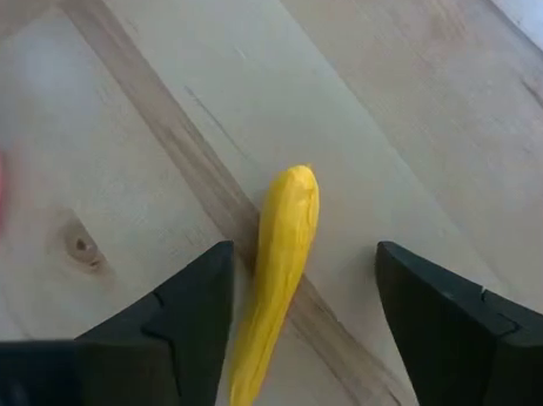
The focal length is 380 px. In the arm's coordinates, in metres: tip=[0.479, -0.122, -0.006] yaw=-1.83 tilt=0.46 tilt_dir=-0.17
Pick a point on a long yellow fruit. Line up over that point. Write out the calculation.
Long yellow fruit: at (293, 200)
Spot straight below the gripper: (315, 257)
Error right in the image ≈ -0.006 m
Error up in the image ≈ 0.015 m
Image right, in the arm's axes = (cos(yaw), sin(yaw)) = (cos(-1.83), sin(-1.83)) = (-0.256, -0.967)
Image up, in the arm's axes = (-sin(yaw), cos(yaw)) = (0.967, -0.256)
Move = error right * image right + error up * image up = -0.006 * (-0.256, -0.967) + 0.015 * (0.967, -0.256) = (0.016, 0.002) m
New position = tip + move = (0.479, -0.122) + (0.016, 0.002) = (0.495, -0.120) m
Distance to move = sqrt(0.016^2 + 0.002^2) = 0.016 m
Lined up before the move (within 0.02 m)? 0.016 < 0.02, so yes
